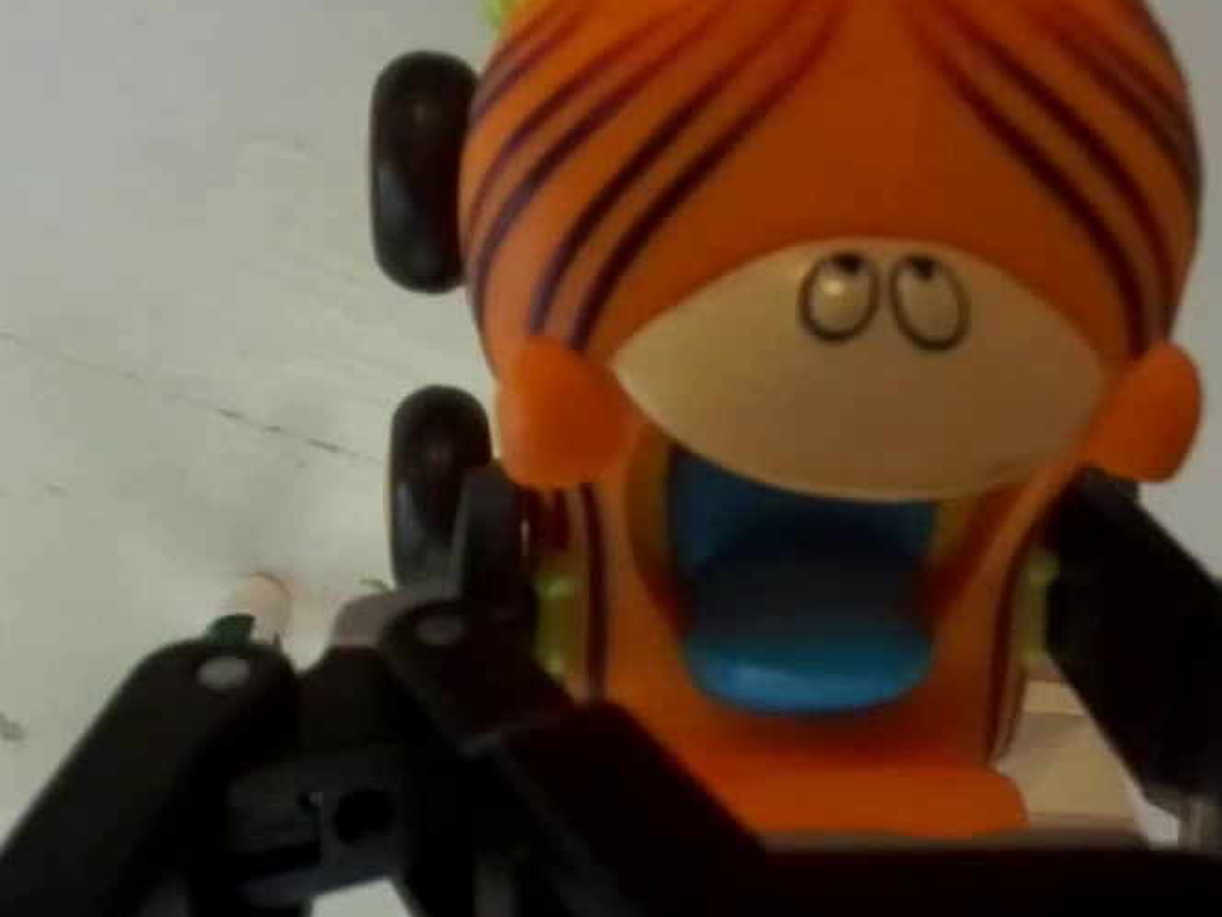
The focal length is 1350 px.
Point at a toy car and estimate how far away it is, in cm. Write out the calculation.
Pixel: (795, 190)
Endpoints: (479, 332), (1169, 332)
Size in pixels = 1169 - 479 = 690 px
Physical size: about 6.5 cm
Depth = focal length * physical size / size in pixels = 1350 * 6.5 / 690 = 12.7 cm
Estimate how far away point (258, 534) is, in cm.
30.9
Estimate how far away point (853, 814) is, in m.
0.141
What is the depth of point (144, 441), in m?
0.299
